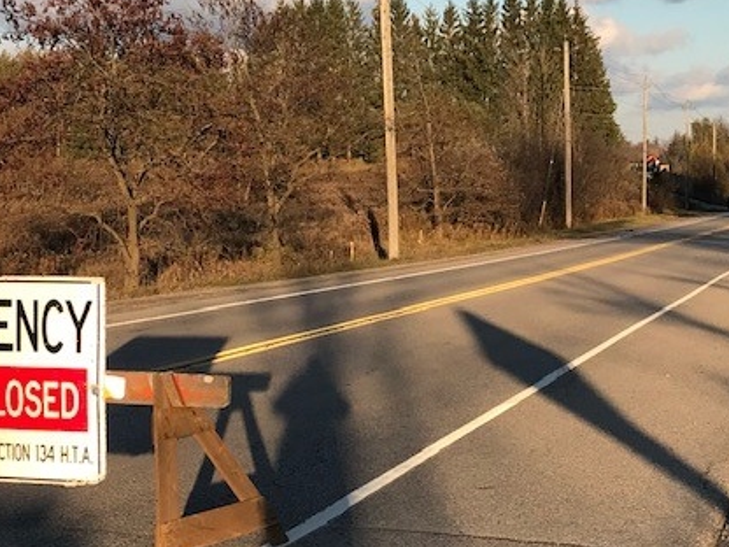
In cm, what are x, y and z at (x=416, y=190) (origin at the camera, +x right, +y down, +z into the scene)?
(225, -363, 4380)

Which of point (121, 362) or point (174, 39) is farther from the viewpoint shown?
point (174, 39)

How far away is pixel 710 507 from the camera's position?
610 cm

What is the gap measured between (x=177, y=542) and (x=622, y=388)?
601 centimetres

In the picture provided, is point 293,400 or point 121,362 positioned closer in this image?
point 293,400

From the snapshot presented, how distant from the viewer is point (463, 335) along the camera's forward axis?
13.4m

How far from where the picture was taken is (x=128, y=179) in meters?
23.0

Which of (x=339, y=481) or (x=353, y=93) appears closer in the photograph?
(x=339, y=481)

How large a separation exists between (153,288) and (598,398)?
14.2 metres

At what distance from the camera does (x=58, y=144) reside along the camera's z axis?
2186 centimetres

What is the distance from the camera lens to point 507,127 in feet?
182

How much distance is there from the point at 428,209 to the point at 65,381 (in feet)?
132

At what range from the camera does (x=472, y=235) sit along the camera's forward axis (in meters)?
43.9

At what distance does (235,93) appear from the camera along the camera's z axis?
26.7 metres

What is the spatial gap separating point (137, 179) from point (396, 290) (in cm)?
696

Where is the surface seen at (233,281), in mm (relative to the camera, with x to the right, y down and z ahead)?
(-3099, 187, 23903)

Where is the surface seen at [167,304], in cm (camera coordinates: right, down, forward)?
(-351, 55, 1795)

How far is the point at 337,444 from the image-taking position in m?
7.56

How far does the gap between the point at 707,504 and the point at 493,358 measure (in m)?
5.42

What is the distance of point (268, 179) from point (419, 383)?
828 inches

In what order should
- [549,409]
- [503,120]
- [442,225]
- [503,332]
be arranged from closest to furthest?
[549,409] → [503,332] → [442,225] → [503,120]

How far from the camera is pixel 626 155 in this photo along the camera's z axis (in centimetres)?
7585

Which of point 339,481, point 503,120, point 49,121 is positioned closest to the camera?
point 339,481
